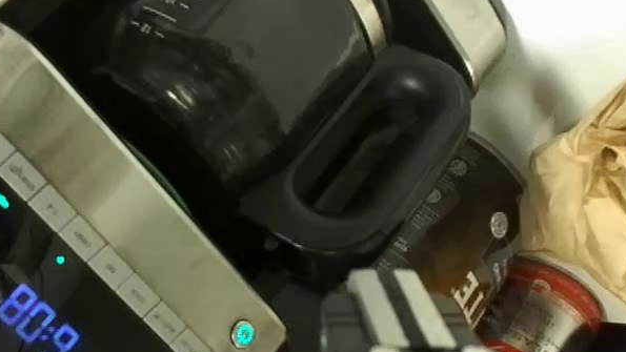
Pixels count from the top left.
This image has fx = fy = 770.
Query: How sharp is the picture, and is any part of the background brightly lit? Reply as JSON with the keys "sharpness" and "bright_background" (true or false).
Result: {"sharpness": "somewhat soft", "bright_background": true}
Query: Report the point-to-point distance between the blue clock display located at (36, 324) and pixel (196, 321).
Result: Around 0.067 meters.
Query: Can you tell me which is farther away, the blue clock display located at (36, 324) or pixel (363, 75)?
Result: Pixel (363, 75).
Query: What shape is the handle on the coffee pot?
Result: A rounded, elongated loop
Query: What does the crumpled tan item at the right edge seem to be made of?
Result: Thin paper or plastic
